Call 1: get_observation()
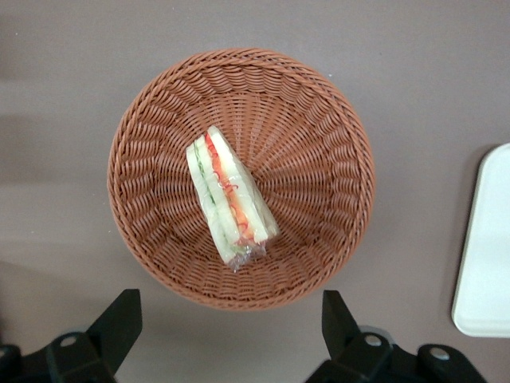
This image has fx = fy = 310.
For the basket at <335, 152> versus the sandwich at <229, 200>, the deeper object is the basket.
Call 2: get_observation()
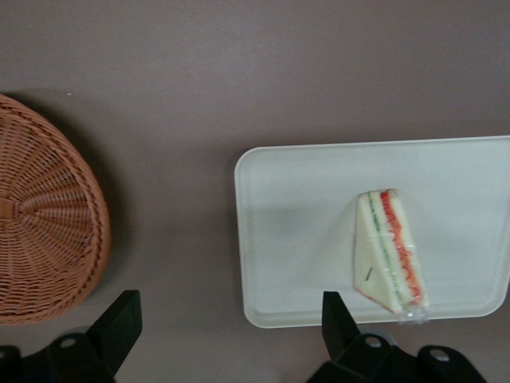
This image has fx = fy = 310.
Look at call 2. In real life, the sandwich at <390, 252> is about 149 mm long.
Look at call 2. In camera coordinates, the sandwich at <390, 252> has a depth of 359 mm.
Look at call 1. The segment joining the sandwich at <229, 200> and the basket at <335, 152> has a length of 143 mm.
